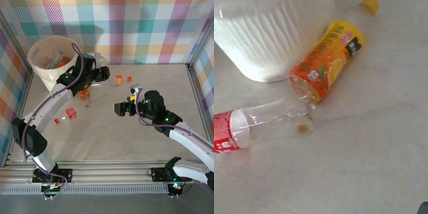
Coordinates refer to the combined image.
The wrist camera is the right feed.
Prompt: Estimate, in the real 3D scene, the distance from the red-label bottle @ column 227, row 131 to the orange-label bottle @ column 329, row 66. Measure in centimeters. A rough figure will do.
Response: About 18 centimeters

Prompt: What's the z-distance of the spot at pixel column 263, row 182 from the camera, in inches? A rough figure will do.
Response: About 16 inches

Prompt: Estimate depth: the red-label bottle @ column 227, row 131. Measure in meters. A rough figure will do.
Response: About 0.40 meters

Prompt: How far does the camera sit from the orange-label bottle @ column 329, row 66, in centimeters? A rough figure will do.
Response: About 43 centimeters

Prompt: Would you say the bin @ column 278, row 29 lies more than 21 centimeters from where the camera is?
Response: Yep

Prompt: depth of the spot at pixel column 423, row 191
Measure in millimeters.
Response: About 338 millimeters

